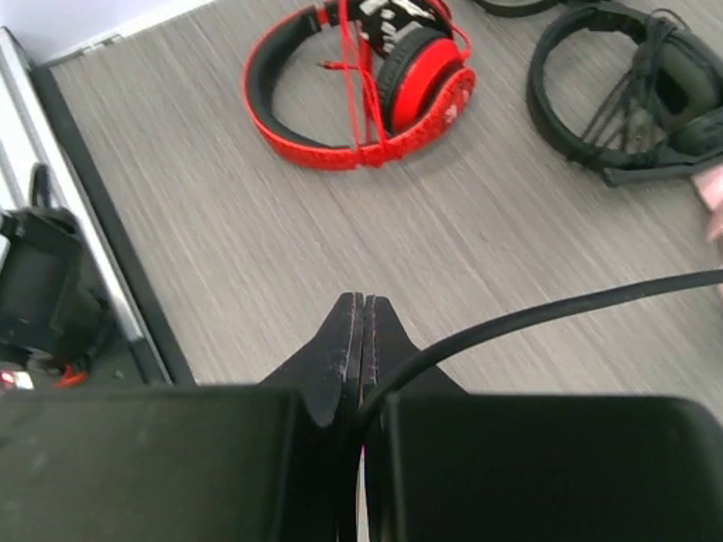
The physical width of the earcup near column 424, row 58 comes out to 0.046 m.
The headband near column 339, row 11 has a depth from the camera of 0.460 m.
In this image, the depth of the headphones near column 421, row 89 is roughly 0.417 m.
Taking its longest dimension, the earcup near column 424, row 58 measures about 0.075 m.
From where the picture was taken, the earcup near column 424, row 58 is about 0.415 m away.
